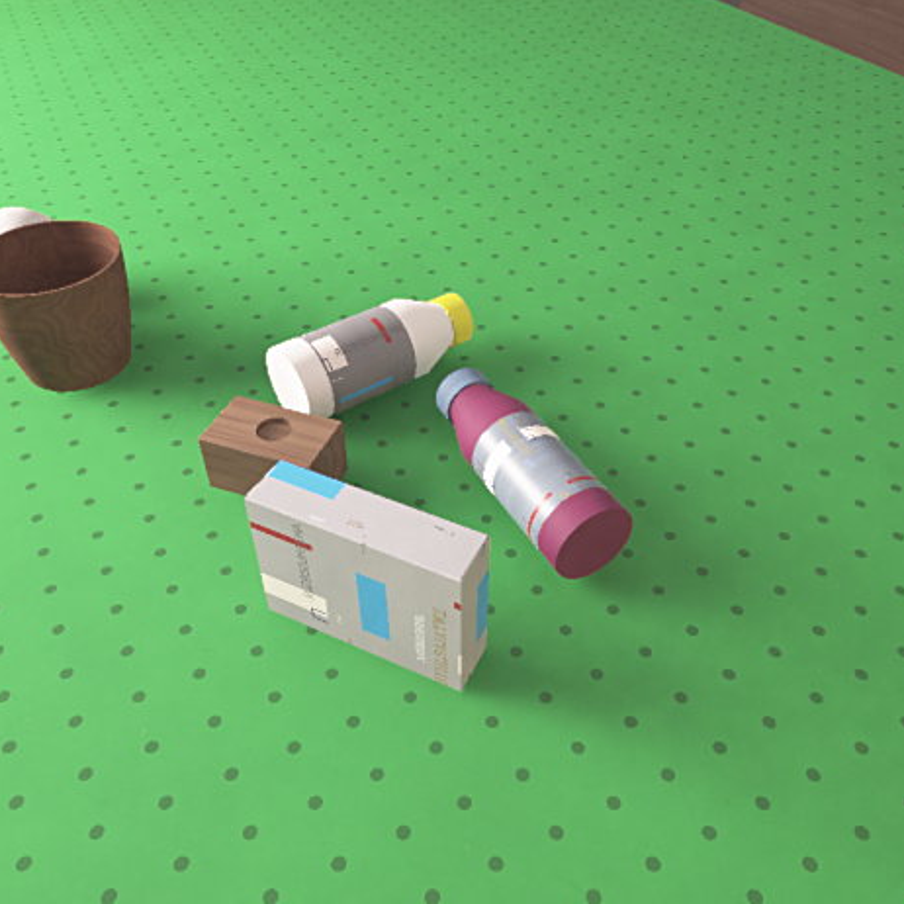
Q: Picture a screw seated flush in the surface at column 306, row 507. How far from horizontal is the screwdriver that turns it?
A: 89 degrees.
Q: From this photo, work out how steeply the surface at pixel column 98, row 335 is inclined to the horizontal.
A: 80 degrees.
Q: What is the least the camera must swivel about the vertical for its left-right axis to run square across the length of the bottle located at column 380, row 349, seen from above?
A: 54 degrees.
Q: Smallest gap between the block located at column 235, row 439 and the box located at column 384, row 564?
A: 36 millimetres.
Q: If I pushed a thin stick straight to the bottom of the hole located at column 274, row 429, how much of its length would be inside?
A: 4 millimetres.
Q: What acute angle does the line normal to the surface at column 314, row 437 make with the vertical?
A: 1 degree.
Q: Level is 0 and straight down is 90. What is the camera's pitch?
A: 42 degrees.
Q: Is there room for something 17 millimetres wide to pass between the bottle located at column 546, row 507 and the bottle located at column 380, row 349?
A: Yes.
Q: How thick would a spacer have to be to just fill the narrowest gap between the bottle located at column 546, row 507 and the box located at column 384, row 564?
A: 43 millimetres.
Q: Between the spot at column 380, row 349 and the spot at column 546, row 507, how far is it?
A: 143 millimetres.
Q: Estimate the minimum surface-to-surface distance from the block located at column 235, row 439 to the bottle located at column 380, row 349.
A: 12 millimetres.
